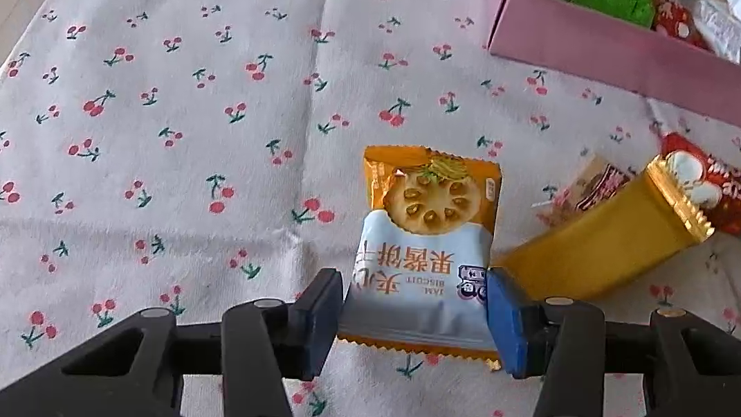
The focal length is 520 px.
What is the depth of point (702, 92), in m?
0.287
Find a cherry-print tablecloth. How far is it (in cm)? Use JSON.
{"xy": [174, 77], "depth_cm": 24.8}
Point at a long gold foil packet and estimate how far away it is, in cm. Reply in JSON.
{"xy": [596, 244], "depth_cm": 19.4}
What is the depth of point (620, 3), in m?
0.301
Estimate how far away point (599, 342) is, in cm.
8.4
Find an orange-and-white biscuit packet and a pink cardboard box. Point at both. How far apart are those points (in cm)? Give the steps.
Orange-and-white biscuit packet: pixel (427, 257), depth ≈ 15.3 cm
Pink cardboard box: pixel (658, 67), depth ≈ 27.7 cm
Offset across the image ≈ 16.4 cm
Depth offset = 27.7 − 15.3 = 12.4 cm
Total distance = √(offset across the image² + depth offset²) = √(16.4² + 12.4²) = 20.6 cm
